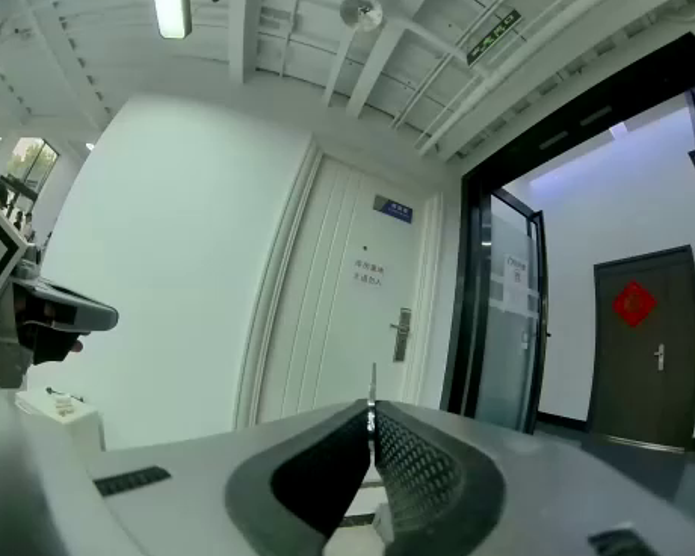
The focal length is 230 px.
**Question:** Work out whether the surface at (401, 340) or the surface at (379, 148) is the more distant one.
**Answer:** surface at (379, 148)

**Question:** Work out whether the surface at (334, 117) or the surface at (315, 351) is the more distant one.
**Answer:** surface at (334, 117)

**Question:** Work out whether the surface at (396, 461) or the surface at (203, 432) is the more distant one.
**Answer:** surface at (203, 432)

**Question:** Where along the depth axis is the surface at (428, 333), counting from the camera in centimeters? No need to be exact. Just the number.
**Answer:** 135

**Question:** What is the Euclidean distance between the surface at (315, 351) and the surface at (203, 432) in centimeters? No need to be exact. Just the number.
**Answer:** 73

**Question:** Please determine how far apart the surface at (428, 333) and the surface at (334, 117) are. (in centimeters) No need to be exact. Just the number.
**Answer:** 165

